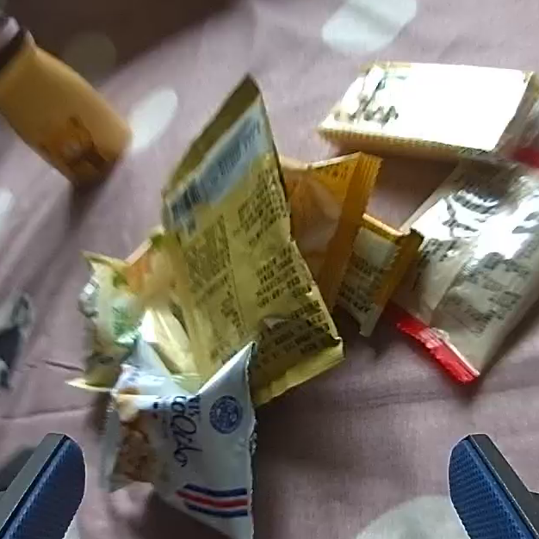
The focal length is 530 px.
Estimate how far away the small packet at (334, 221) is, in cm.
20.0
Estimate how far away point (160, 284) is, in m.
0.253
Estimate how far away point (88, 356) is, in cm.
25.0
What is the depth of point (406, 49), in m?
0.270
